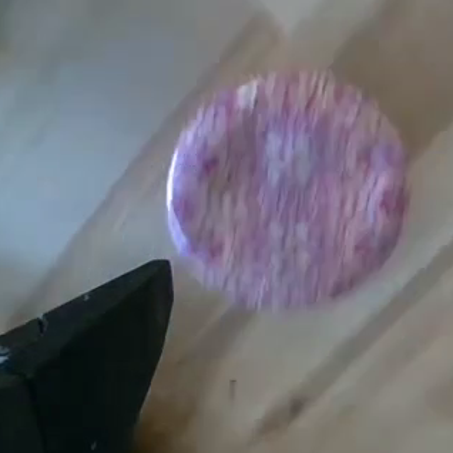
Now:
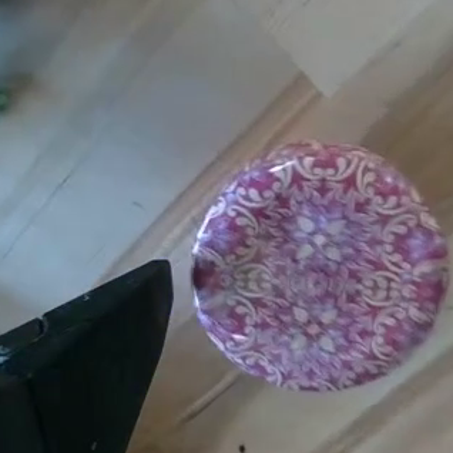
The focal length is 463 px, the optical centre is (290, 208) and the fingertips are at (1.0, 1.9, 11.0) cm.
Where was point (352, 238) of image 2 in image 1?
[318, 152]
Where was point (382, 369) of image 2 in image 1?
[356, 276]
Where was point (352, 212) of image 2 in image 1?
[316, 127]
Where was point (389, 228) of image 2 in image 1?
[352, 140]
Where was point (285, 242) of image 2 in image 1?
[256, 162]
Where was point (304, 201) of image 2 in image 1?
[270, 119]
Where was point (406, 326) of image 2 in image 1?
[375, 234]
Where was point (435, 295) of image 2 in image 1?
[400, 205]
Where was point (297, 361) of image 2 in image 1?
[276, 277]
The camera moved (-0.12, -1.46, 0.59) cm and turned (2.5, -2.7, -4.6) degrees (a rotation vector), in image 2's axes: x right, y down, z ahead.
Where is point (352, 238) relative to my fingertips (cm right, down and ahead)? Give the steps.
Match in image 1: (318, 152)
Lens distortion: small
With the camera's turn undone = (318, 152) rotated by (-2.5, 2.7, 4.6) degrees = (343, 175)
Parallax in y = 175 - 238 = -63 px
Pixels from centre = 175 - 208 = -33 px
Depth = (focal length × move down - pixels from centre × move ahead) / parallax = (463 × (-1.46) - (-33) × 0.59) / (-63) = (-675.98 - (-19.47)) / (-63) = -656.51 / (-63) = 10.4 cm
Right of the camera = (x - centre x) × depth / focal length = (352 - 290) × 10.4 / 463 = 1.4 cm
Down from the camera = (y - centre y) × depth / focal length = (238 - 208) × 10.4 / 463 = 0.7 cm
Offset = (right, down, depth) - fingertips = (1.4, 0.7, 10.4) - (1.0, 1.9, 11.0) = (0.4, -1.2, -0.6) cm
Between the fingers? maybe
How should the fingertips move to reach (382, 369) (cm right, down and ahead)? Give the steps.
Match in image 1: (356, 276)
Lens distortion: small
With the camera's turn undone = (356, 276) rotated by (-2.5, 2.7, 4.6) degrees = (372, 303)
Parallax in y = 303 - 369 = -66 px
Pixels from centre = 303 - 208 = 95 px
Depth = (focal length × move down - pixels from centre × move ahead) / parallax = (463 × (-1.46) - 95 × 0.59) / (-66) = (-675.98 - 56.05) / (-66) = -732.03 / (-66) = 11.1 cm
Right of the camera = (x - centre x) × depth / focal length = (382 - 290) × 11.1 / 463 = 2.2 cm
Down from the camera = (y - centre y) × depth / focal length = (369 - 208) × 11.1 / 463 = 3.9 cm
Offset = (right, down, depth) - fingertips = (2.2, 3.9, 11.1) - (1.0, 1.9, 11.0) = (1.2, 2.0, 0.1) cm
Between the fingers? no
